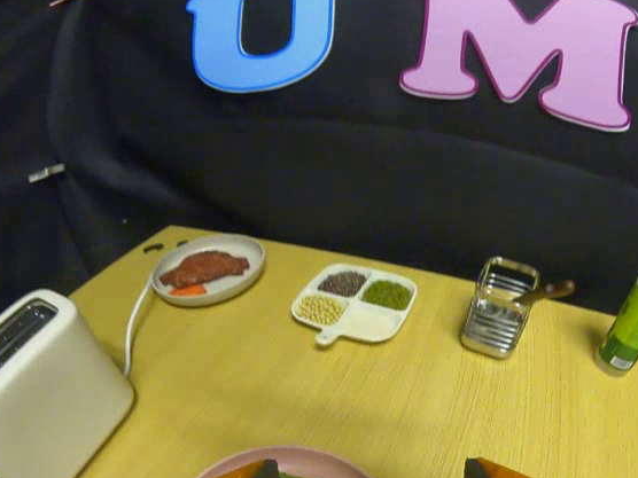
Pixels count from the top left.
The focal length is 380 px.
From the look of it, the wooden table at x=348, y=400 is 15 inches from the camera.
The camera is separated from the point at x=578, y=300 by 22 inches.
The depth of the point at x=441, y=259 is 26 inches.
